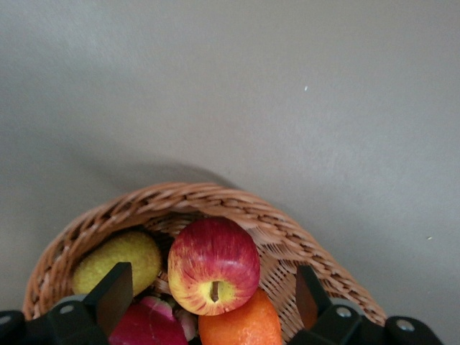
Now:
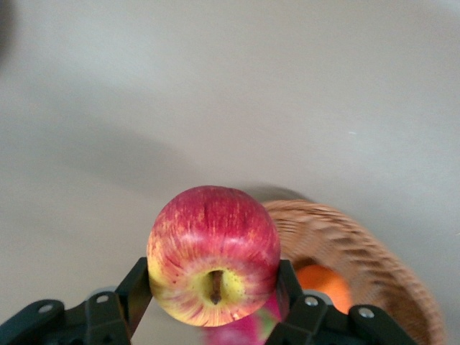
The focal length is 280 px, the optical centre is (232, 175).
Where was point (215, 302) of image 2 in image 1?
moved
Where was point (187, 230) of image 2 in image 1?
moved
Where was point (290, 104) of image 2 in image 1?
[216, 31]
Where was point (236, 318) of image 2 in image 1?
moved
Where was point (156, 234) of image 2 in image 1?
moved
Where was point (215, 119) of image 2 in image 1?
[94, 41]
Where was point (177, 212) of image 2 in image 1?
moved
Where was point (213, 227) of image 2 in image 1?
moved
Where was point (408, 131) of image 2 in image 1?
[380, 94]
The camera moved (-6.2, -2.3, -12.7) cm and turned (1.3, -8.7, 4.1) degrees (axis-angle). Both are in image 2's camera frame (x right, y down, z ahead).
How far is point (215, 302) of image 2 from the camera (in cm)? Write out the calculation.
Same point in image 1: it moved, so can't triangulate
Depth ≈ 13.7 cm
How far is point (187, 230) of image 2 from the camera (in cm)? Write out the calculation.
Same point in image 1: it moved, so can't triangulate
Depth ≈ 12.6 cm
